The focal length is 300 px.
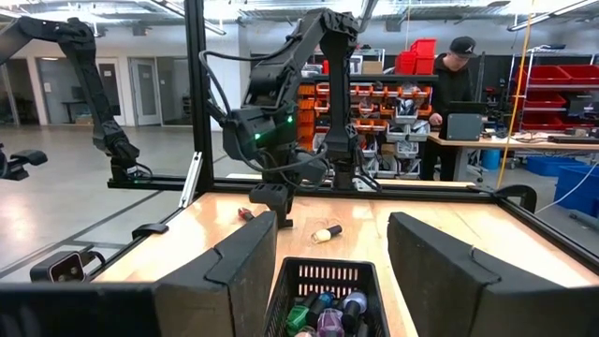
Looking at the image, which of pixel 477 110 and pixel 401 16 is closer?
pixel 477 110

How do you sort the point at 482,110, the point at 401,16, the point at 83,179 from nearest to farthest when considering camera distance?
the point at 482,110 < the point at 83,179 < the point at 401,16

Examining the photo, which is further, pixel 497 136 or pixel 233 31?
pixel 233 31

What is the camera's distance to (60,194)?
3.399 metres

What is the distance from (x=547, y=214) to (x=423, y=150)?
5.044 feet

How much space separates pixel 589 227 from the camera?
2.519m

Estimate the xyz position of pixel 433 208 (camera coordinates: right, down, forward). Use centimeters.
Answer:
(31.0, 8.7, 69.4)

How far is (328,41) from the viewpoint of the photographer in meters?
0.639

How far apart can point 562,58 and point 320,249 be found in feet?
17.623

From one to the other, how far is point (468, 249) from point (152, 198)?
359.9 cm

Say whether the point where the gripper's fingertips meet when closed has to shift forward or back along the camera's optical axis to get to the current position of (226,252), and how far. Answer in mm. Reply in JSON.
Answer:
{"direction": "back", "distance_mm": 37}

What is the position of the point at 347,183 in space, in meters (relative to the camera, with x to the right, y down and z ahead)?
(0.122, 0.034, 0.762)

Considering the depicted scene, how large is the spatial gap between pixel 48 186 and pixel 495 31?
6617mm

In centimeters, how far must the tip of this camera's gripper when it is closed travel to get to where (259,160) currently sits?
37.1

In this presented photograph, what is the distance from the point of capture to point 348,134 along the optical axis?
2.310 ft

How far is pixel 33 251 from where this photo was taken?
224.2 cm

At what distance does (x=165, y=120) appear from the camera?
5.352 m

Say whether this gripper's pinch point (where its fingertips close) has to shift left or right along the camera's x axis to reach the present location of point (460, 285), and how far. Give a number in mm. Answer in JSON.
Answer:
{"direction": "right", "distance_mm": 24}

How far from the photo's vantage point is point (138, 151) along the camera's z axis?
2.827ft

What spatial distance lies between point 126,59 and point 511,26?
622.6cm

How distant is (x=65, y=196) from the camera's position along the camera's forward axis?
3.365 m

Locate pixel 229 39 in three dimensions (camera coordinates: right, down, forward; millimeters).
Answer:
(-1150, -2170, 5010)

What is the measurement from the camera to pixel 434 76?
2165 millimetres

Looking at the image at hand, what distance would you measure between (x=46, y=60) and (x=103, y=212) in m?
3.749

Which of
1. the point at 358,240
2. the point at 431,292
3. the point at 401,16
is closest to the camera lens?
the point at 431,292

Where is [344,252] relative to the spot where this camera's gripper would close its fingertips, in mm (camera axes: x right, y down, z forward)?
(67, 119, 400)

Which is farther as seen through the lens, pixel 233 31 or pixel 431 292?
pixel 233 31
